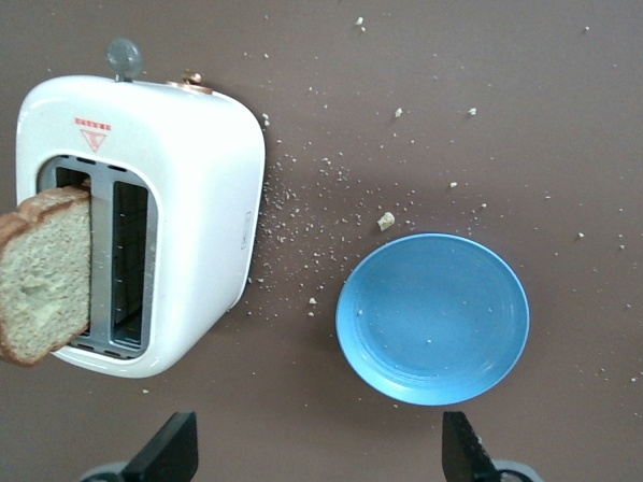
Input: Suppose the image is cut in two down the middle and only the left piece is saved. Is the blue plate at (433, 317) in the saved piece?
1. no
2. yes
Output: 1
Input: Suppose the lens faces north horizontally: is the boxy white toaster more to the east or west of the image centre?
1. west
2. east
Output: 1
